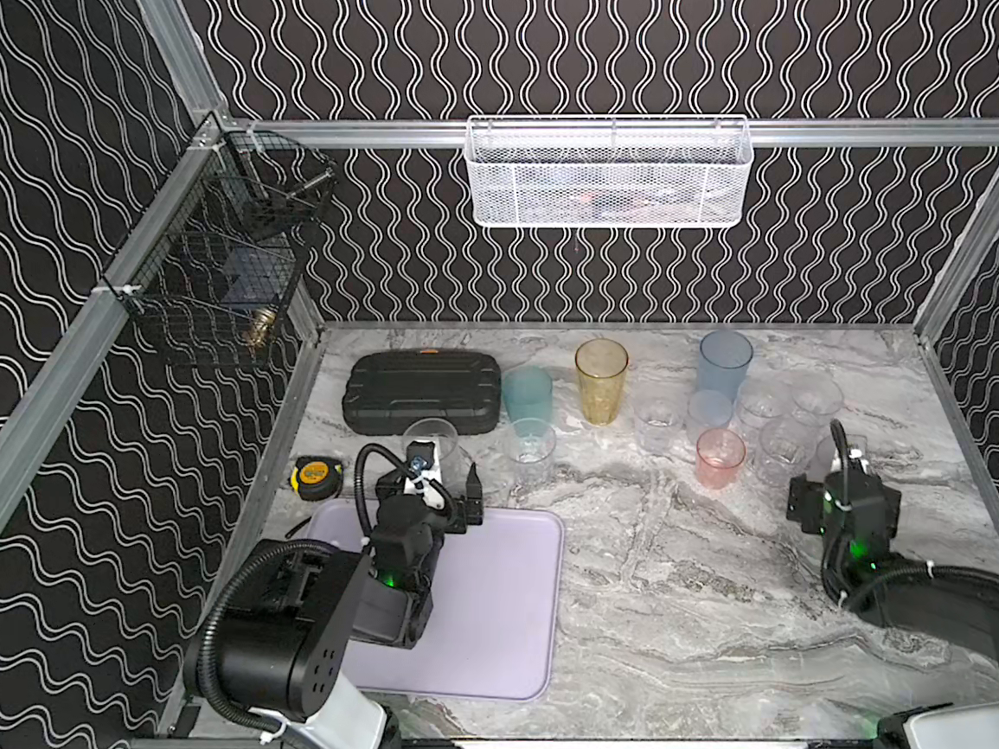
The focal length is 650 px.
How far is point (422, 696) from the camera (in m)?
0.821
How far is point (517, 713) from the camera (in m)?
0.809
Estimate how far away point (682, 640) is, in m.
0.864
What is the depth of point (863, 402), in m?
1.116
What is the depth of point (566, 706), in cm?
81.8
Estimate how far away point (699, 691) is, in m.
0.825
